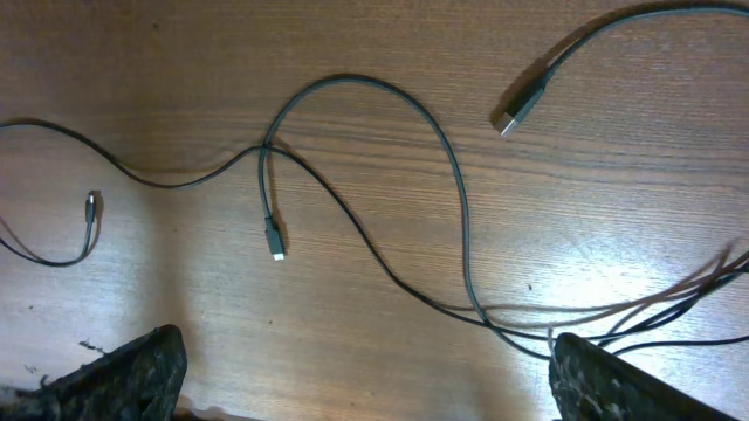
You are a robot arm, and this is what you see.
the small plug near x=274, y=239 horizontal side vs hand = left
